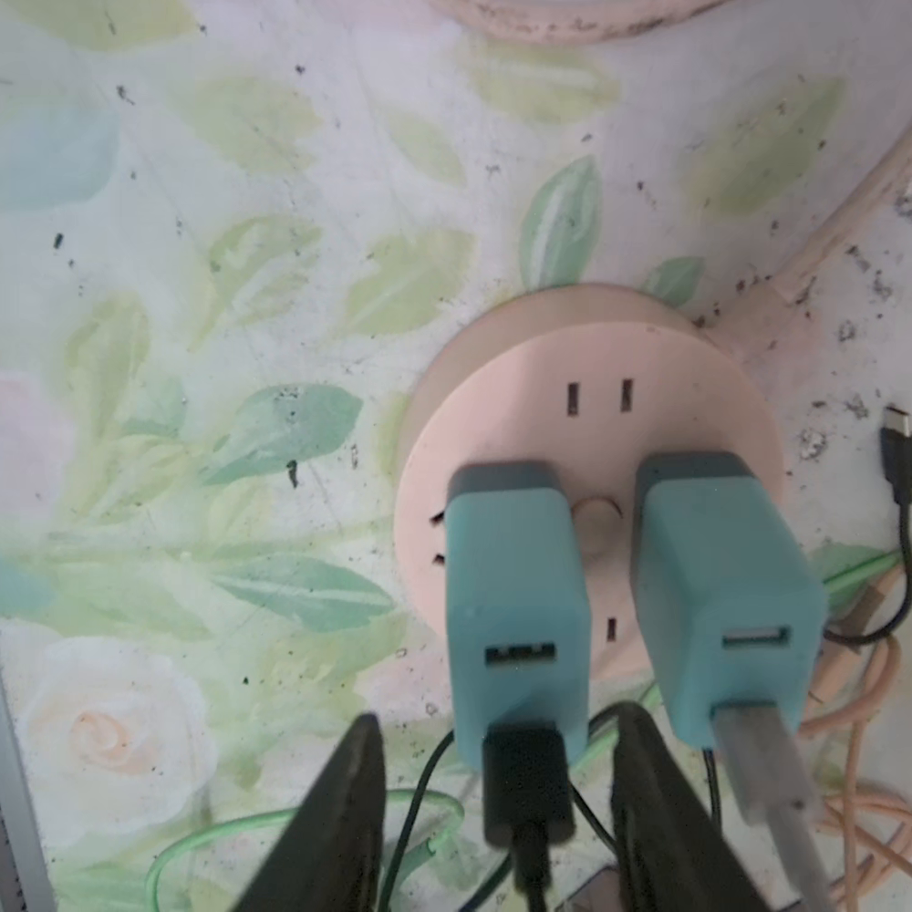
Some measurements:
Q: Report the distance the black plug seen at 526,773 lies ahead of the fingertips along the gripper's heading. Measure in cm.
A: 0.5 cm
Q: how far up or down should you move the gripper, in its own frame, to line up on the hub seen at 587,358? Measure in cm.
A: up: 3.3 cm
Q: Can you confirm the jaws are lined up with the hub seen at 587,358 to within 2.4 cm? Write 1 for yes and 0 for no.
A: 0
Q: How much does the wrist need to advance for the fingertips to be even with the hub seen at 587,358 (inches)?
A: 2.5 in
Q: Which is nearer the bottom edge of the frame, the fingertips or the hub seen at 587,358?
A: the fingertips
